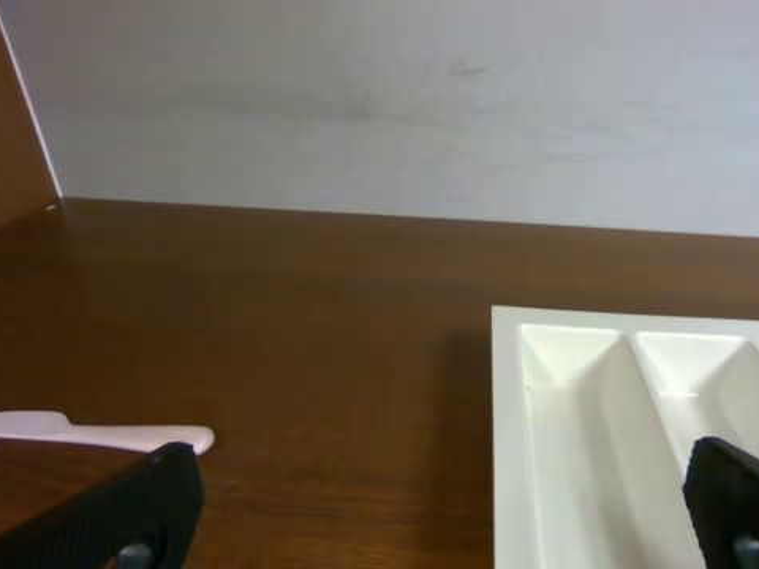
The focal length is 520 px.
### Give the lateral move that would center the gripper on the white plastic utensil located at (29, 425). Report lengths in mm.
264 mm to the left

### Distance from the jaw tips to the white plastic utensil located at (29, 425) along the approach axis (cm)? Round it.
18 cm

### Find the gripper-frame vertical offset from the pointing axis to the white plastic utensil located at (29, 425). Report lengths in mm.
148 mm down

